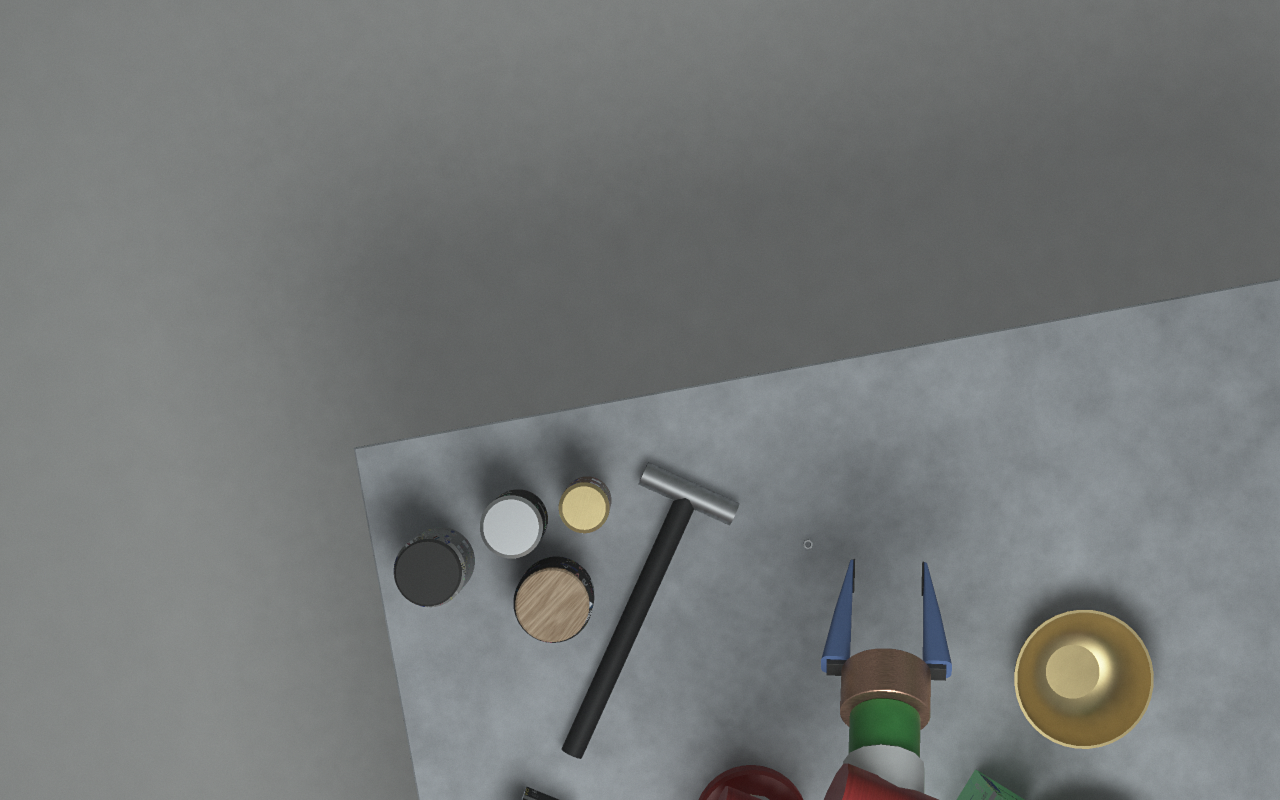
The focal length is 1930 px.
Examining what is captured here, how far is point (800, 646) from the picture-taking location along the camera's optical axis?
6.994ft

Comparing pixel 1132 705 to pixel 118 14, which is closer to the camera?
pixel 1132 705

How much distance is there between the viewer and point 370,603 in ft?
10.002

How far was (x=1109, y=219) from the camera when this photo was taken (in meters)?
3.042

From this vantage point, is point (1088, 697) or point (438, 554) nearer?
point (438, 554)

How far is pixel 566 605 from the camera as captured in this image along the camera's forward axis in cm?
202.4

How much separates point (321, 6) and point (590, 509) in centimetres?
135.3

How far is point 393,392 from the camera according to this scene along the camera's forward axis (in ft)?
9.991

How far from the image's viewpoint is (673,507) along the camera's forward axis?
2109 mm

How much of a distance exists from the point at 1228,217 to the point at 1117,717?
120.5 centimetres

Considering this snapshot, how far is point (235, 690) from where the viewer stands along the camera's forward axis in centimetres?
305.0

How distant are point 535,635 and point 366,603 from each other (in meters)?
1.077

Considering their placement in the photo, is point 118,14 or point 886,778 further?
point 118,14

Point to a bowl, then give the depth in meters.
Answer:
[1083, 679], 2.128 meters

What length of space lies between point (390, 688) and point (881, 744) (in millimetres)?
1464

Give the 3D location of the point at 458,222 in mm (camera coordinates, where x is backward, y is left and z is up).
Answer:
(-3043, 286, 280)

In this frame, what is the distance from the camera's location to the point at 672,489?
2104 millimetres

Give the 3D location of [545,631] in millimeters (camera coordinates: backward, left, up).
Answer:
(-2024, 99, -243)
